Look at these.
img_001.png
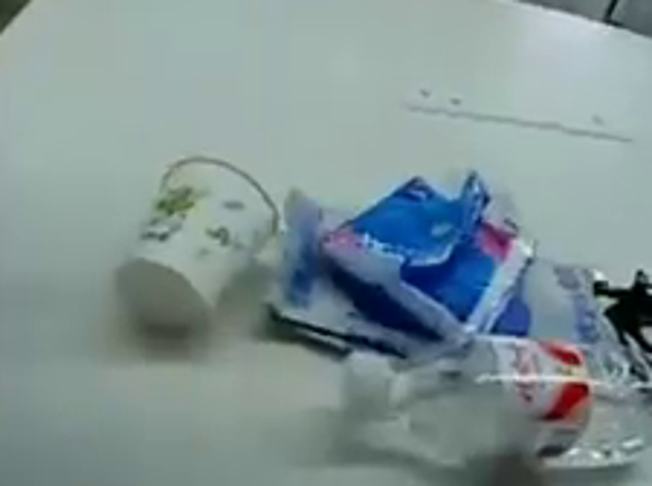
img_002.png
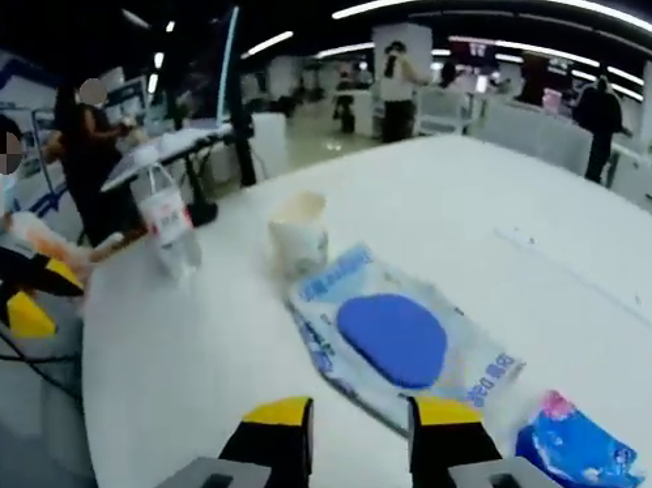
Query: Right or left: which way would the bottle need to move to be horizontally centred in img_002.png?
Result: Right.
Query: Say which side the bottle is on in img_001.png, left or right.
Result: Right.
